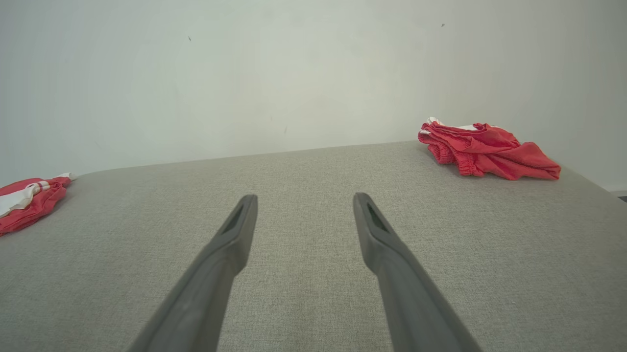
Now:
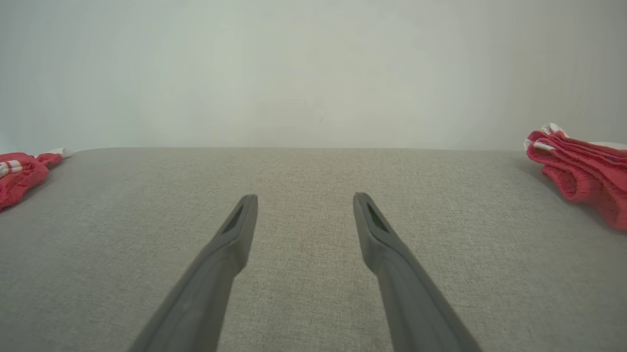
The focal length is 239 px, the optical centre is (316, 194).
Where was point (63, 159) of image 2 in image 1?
[71, 181]
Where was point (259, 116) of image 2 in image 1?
[233, 132]
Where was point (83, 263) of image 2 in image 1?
[125, 237]
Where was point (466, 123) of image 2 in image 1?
[393, 123]
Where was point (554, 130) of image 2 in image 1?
[432, 121]
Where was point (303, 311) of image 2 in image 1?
[274, 235]
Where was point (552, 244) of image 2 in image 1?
[420, 187]
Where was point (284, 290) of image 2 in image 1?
[262, 228]
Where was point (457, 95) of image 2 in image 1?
[382, 102]
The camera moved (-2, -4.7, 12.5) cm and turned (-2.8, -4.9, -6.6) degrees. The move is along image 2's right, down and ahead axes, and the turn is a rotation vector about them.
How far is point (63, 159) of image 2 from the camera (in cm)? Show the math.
In image 1: (71, 181)
Lens distortion: too large to triangulate
Depth: about 43.8 cm
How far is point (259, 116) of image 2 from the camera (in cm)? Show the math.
In image 1: (233, 132)
Lens distortion: small
Corrected for the turn = (233, 132) rotated by (2.8, 4.9, 6.6) degrees = (262, 113)
Parallax in x = 262 - 259 = 3 px, too small to triangulate
Depth: about 53.3 cm
